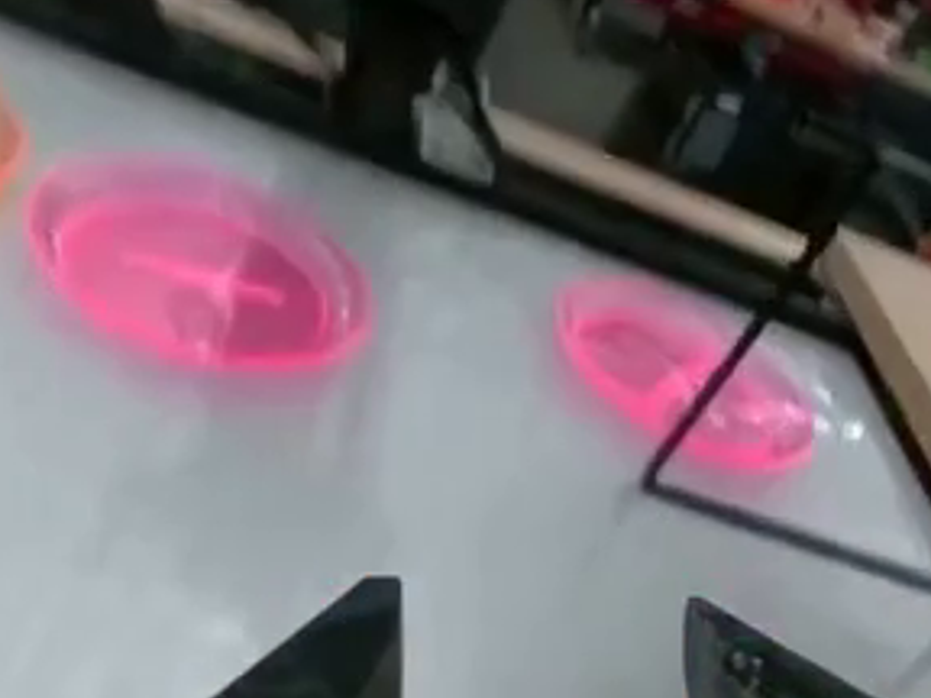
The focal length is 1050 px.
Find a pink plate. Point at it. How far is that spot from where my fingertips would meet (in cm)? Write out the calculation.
Where the fingertips would meet: pixel (529, 613), depth ≈ 10.9 cm
Pink plate: pixel (205, 273), depth ≈ 47.2 cm
Ahead = object depth − fingertip depth = 47.2 − 10.9 = 36.3 cm
Right of the fingertips ≈ -11.1 cm
Down from the fingertips ≈ -9.1 cm
Total distance = √(ahead² + right² + down²) = √(36.3² + (-11.1)² + (-9.1)²) = 39.0 cm
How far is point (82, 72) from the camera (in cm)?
57.0
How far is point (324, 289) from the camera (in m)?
0.500
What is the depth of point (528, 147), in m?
0.724
